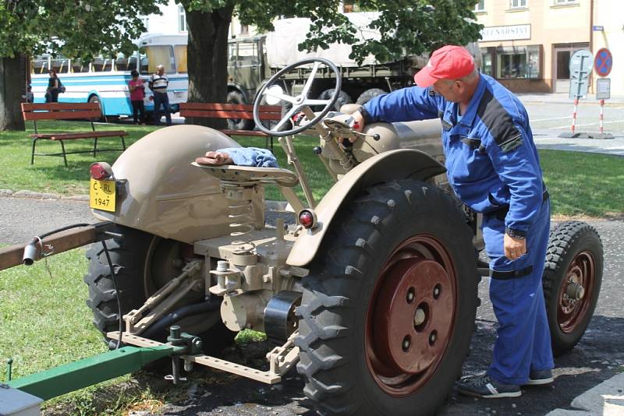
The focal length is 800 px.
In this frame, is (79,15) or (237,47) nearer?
(79,15)

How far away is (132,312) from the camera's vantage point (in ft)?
13.8

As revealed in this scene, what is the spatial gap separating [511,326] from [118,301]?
2.07 meters

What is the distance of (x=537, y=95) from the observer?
41.9 metres

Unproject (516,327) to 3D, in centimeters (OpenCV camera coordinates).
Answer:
(107, 63, 420)

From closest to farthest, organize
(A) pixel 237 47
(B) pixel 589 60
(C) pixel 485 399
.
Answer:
1. (C) pixel 485 399
2. (B) pixel 589 60
3. (A) pixel 237 47

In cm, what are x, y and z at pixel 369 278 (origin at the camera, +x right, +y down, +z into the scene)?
(25, 31, 349)

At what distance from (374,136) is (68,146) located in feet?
41.1

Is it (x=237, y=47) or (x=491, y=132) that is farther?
(x=237, y=47)

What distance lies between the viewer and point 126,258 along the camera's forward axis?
4273 mm

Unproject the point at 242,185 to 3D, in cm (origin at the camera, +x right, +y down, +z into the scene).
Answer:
(-34, -11, 391)

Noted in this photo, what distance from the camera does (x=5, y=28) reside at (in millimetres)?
13883

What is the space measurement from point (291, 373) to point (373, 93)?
1866cm

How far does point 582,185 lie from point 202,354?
28.1 ft

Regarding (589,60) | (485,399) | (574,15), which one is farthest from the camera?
(574,15)

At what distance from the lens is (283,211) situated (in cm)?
933

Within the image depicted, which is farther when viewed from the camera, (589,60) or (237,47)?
(237,47)

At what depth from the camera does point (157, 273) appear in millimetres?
4453

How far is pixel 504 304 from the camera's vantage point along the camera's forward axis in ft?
13.9

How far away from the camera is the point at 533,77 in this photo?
44000 millimetres

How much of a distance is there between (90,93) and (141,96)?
4543 mm

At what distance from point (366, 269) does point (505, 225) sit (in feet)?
3.39

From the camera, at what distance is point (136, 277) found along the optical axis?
4305 millimetres
